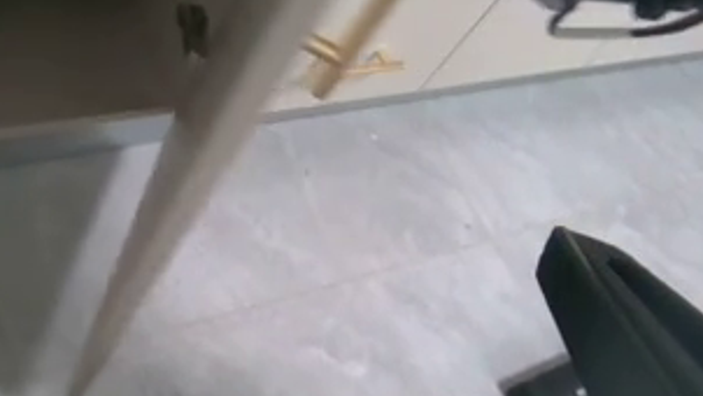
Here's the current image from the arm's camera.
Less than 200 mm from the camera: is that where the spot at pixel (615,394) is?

yes

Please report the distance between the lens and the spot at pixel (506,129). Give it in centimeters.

Somewhere near 136.1 cm.

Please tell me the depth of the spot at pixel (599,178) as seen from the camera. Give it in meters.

The spot at pixel (599,178) sits about 1.416 m away.

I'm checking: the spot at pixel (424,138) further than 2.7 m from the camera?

no

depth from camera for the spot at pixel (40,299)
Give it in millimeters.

825 mm from the camera.

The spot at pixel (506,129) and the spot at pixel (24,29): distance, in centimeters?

~82.2 cm

